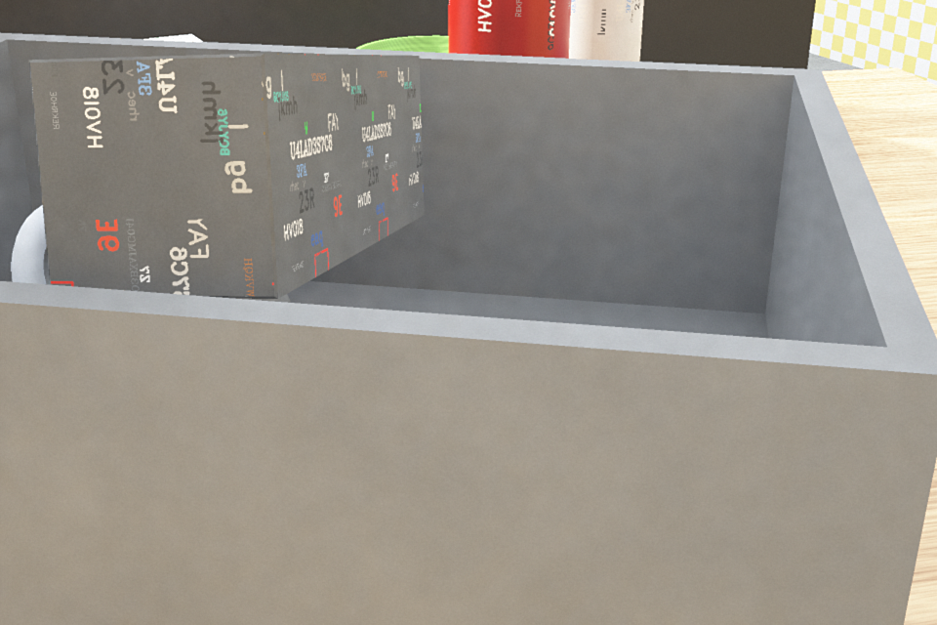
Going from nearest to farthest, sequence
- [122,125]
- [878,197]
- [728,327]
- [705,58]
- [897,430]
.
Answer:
[897,430], [122,125], [728,327], [878,197], [705,58]

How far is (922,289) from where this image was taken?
0.635 m

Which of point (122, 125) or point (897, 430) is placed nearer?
point (897, 430)

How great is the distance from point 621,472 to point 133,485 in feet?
0.439

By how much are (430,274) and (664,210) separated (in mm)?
120

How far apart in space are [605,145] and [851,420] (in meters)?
0.297

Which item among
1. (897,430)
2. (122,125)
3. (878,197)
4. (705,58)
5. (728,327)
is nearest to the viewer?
(897,430)

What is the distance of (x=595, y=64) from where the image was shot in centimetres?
56.0

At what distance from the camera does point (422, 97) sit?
0.576m

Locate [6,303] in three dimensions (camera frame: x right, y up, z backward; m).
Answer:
(-0.120, 0.002, -0.319)

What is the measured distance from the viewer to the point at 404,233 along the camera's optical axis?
607 mm

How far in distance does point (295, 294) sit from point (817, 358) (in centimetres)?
36.0

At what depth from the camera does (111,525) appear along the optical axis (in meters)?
0.344

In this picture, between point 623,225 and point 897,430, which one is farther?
point 623,225

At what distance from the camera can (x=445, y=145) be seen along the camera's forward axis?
585mm

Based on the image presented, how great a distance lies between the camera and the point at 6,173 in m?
0.606

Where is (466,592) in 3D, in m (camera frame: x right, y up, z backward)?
(-0.001, -0.076, -0.335)

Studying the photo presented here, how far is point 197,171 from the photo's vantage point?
0.342 m

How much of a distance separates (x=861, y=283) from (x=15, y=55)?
436mm

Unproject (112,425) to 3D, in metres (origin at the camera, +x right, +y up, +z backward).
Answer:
(-0.096, -0.030, -0.330)

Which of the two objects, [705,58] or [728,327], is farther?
[705,58]

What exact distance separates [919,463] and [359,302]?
34.9 cm

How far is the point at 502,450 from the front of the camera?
0.314 m
